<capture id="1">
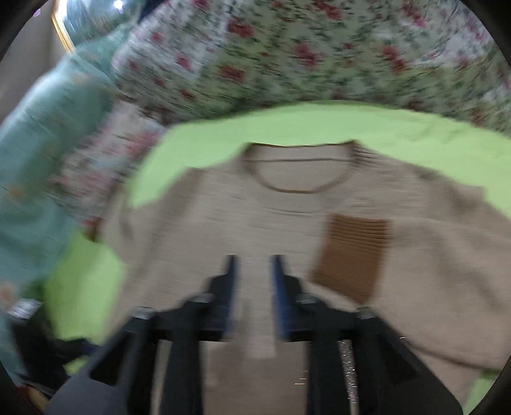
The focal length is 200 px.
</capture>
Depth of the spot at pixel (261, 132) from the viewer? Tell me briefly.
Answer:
Estimated at 29 centimeters.
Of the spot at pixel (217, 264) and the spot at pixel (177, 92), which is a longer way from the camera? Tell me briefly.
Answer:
Probably the spot at pixel (177, 92).
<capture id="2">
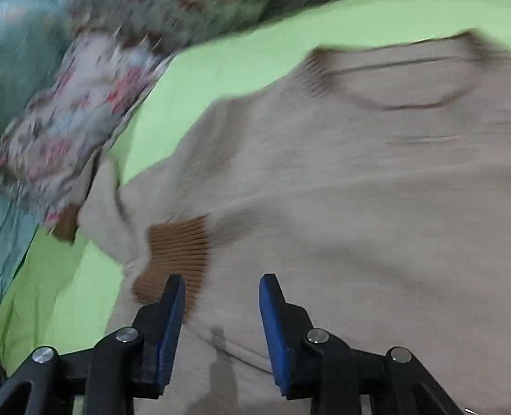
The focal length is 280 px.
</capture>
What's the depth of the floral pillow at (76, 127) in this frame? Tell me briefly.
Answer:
I'd say 40 centimeters.
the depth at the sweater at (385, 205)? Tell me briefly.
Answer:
Estimated at 14 centimeters.
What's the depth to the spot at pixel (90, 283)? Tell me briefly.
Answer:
Looks like 31 centimeters.
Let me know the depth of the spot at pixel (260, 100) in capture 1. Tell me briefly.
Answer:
33 centimeters or so.
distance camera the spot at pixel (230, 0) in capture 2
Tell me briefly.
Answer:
It's roughly 31 centimeters from the lens.
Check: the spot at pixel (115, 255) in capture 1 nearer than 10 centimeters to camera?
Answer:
no
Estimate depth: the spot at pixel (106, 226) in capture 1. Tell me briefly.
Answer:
Depth: 38 centimeters.
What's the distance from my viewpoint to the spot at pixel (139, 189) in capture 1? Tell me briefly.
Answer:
I'd estimate 38 centimeters.
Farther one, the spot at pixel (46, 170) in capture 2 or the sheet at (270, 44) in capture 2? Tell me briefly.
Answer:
The spot at pixel (46, 170) in capture 2, I'd say.
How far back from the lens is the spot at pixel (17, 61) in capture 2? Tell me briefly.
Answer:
Its depth is about 35 centimeters.
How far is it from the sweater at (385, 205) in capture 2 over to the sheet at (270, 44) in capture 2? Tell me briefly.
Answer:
My estimate is 25 centimeters.
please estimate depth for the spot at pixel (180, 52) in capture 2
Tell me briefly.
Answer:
It's 41 centimeters away.
